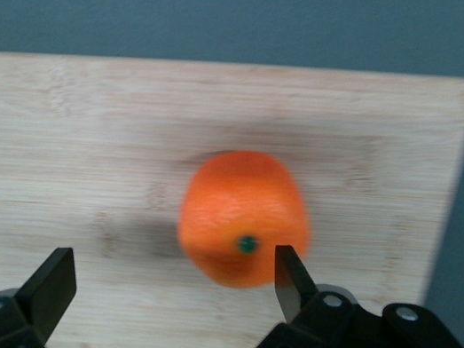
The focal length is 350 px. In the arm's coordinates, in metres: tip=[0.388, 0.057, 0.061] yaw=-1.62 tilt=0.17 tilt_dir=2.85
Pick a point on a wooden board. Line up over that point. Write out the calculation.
Wooden board: at (50, 152)
Spot straight below the gripper: (184, 216)
Offset right in the picture ≈ -0.080 m
Offset up in the picture ≈ 0.043 m
Picture right, in the arm's axes = (cos(yaw), sin(yaw)) = (cos(-1.62), sin(-1.62)) = (-0.049, -0.999)
Picture up, in the arm's axes = (-sin(yaw), cos(yaw)) = (0.999, -0.049)
Move = offset right * picture right + offset up * picture up = -0.080 * (-0.049, -0.999) + 0.043 * (0.999, -0.049) = (0.047, 0.078) m
Goal = tip + move = (0.388, 0.057) + (0.047, 0.078) = (0.435, 0.135) m
Length of the move = sqrt(0.047^2 + 0.078^2) = 0.091 m
Already lined up (within 0.02 m)? 0.091 >= 0.02, so no
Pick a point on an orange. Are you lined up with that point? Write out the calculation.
Orange: at (243, 208)
Spot straight below the gripper: (184, 216)
Offset right in the picture ≈ 0.032 m
Offset up in the picture ≈ 0.029 m
Picture right, in the arm's axes = (cos(yaw), sin(yaw)) = (cos(-1.62), sin(-1.62)) = (-0.049, -0.999)
Picture up, in the arm's axes = (-sin(yaw), cos(yaw)) = (0.999, -0.049)
Move = offset right * picture right + offset up * picture up = 0.032 * (-0.049, -0.999) + 0.029 * (0.999, -0.049) = (0.027, -0.033) m
Goal = tip + move = (0.388, 0.057) + (0.027, -0.033) = (0.415, 0.024) m
Length of the move = sqrt(0.027^2 + (-0.033)^2) = 0.043 m
Lined up (within 0.02 m)? 0.043 >= 0.02, so no
